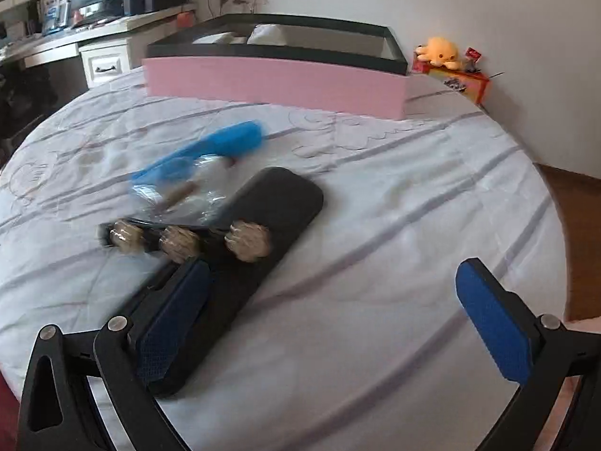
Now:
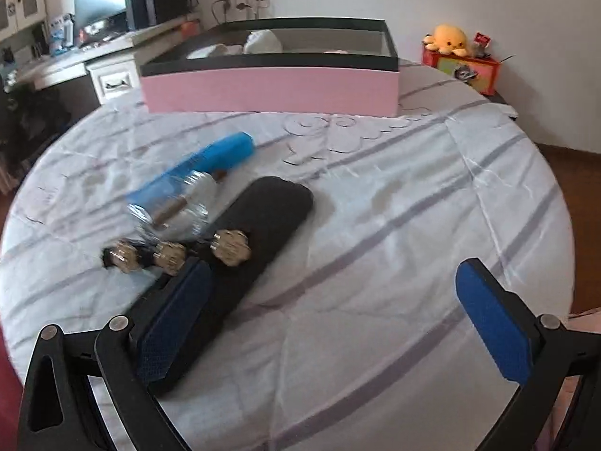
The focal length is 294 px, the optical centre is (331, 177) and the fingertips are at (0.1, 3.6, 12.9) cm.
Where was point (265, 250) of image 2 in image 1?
[279, 241]
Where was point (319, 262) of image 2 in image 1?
[337, 253]
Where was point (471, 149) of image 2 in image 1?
[473, 156]
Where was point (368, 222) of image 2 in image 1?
[382, 217]
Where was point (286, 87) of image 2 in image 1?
[294, 81]
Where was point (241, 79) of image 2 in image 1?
[247, 69]
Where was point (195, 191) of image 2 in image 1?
[204, 176]
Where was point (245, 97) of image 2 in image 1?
[251, 87]
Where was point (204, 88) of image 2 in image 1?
[208, 74]
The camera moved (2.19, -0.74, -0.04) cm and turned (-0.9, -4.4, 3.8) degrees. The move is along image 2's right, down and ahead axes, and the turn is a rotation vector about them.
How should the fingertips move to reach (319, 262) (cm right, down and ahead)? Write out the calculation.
Same point in image 1: (337, 253)
Lens distortion: small
Without the rotation = (337, 253) rotated by (0.9, 4.4, -3.8) degrees = (364, 247)
Shift in x = 364 − 319 = 45 px
Pixels from centre = 364 − 331 = 33 px
Depth = (focal length × move right − pixels from centre × move ahead) ÷ shift = (294 × 2.19 − 33 × (-0.04)) ÷ 45 = (643.86 − (-1.32)) ÷ 45 = 645.18 ÷ 45 = 14.3 cm
Right of the camera = (x − centre x) × depth ÷ focal length = (319 − 331) × 14.3 ÷ 294 = -0.6 cm
Down from the camera = (y − centre y) × depth ÷ focal length = (262 − 177) × 14.3 ÷ 294 = 4.1 cm
From the fingertips = (right, down, depth) − fingertips = (-0.6, 4.1, 14.3) − (0.1, 3.6, 12.9) = (-0.7, 0.5, 1.4) cm
Would the fingertips close on that exact spot? maybe
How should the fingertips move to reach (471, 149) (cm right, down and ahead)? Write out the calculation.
Same point in image 1: (473, 156)
Lens distortion: large, but it has little effect on this depth
Without the rotation = (473, 156) rotated by (0.9, 4.4, -3.8) degrees = (500, 140)
Shift in x = 500 − 471 = 29 px
Pixels from centre = 500 − 331 = 169 px
Depth = (focal length × move right − pixels from centre × move ahead) ÷ shift = (294 × 2.19 − 169 × (-0.04)) ÷ 29 = (643.86 − (-6.76)) ÷ 29 = 650.62 ÷ 29 = 22.4 cm
Right of the camera ≈ 11.6 cm
Down from the camera ≈ -2.4 cm
From the fingertips = (right, down, depth) − fingertips = (11.6, -2.4, 22.4) − (0.1, 3.6, 12.9) = (11.5, -6.0, 9.5) cm
Would the fingertips close on that exact spot? no
